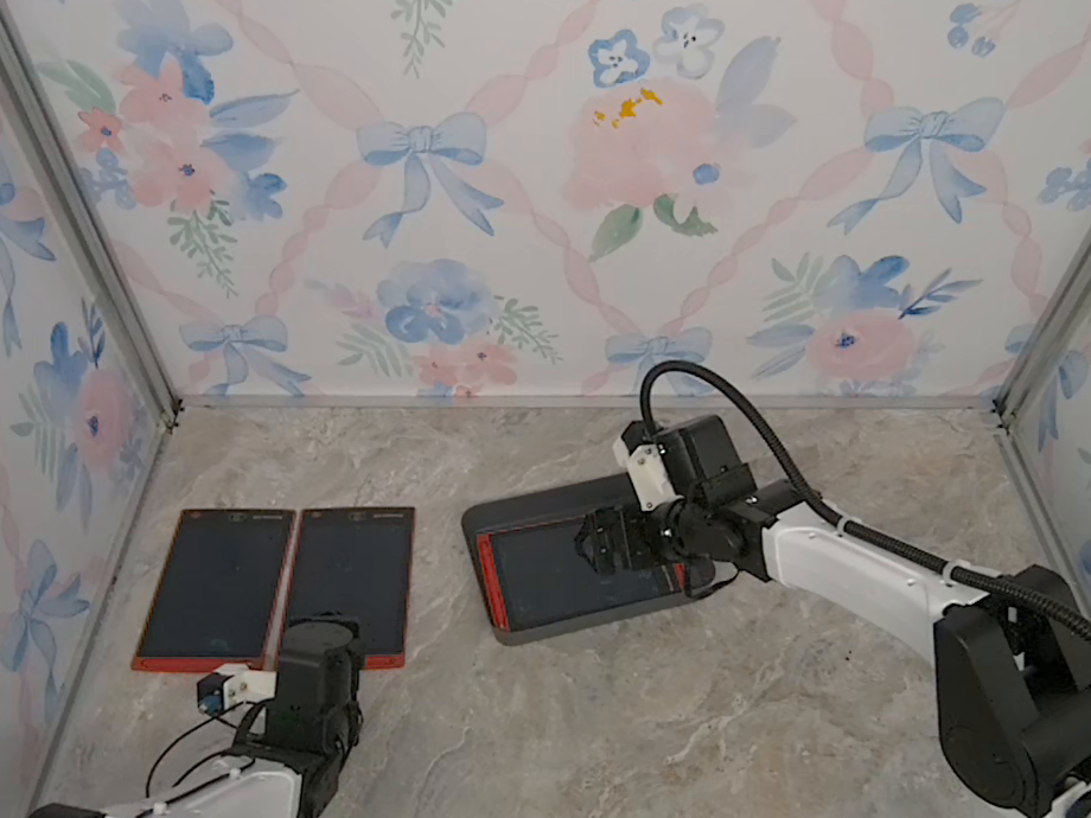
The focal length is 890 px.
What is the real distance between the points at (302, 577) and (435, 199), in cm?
47.0
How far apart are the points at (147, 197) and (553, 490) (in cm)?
58.6
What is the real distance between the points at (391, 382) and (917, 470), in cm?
71.9
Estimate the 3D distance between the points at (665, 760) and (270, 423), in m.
0.687
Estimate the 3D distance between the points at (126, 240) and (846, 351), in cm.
93.2
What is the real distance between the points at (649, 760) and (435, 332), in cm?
61.2
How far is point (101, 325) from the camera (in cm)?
110.7
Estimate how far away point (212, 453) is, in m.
1.183
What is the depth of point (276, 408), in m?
1.226
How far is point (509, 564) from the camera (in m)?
1.049
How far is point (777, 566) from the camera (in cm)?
69.4
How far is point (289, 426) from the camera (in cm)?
120.6
